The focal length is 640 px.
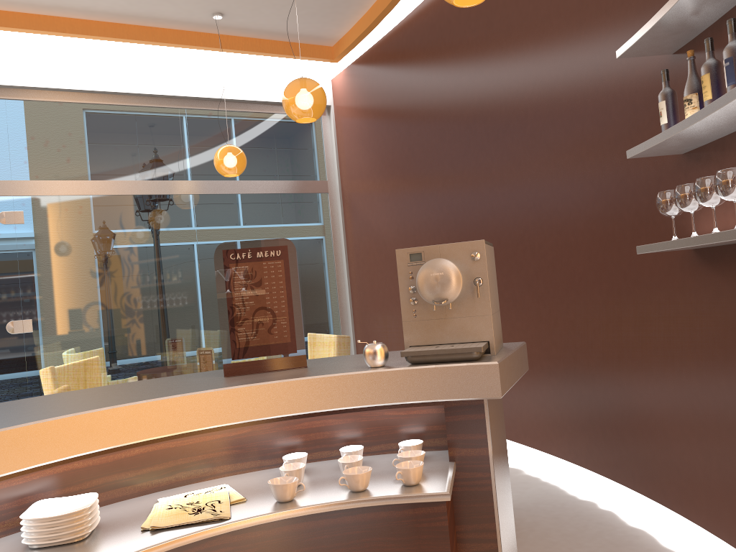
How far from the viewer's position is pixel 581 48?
3.63 meters

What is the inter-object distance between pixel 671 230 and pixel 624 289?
1.79 ft

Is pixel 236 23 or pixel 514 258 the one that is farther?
pixel 236 23

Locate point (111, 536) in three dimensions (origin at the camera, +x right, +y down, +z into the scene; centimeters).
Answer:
(-58, 59, 145)

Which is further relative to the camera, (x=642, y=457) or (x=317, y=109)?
(x=317, y=109)

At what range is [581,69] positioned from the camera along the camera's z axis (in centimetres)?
365

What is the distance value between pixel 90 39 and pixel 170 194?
1.58 m

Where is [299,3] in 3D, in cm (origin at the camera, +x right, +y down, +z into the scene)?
(-63, -249, 582)

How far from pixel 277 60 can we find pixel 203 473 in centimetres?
576

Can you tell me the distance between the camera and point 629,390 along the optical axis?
11.3 ft

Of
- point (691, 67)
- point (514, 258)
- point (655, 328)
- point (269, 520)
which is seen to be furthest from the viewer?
point (514, 258)

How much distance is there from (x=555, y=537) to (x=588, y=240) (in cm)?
165

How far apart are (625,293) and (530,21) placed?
1.93m

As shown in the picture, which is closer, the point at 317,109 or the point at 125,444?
the point at 125,444

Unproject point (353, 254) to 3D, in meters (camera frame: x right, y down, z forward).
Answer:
(-0.16, -0.24, 7.15)

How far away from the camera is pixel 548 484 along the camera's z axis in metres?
4.04

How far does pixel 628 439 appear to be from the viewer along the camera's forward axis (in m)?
3.50

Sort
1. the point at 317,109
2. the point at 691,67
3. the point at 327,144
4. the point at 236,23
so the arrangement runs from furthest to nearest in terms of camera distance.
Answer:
the point at 327,144 → the point at 236,23 → the point at 317,109 → the point at 691,67

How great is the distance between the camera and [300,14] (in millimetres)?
6046

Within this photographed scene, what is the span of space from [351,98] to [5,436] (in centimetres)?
606

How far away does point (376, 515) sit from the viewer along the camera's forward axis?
1.56m

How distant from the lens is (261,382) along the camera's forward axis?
1734mm

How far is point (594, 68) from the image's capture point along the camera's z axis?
351 cm
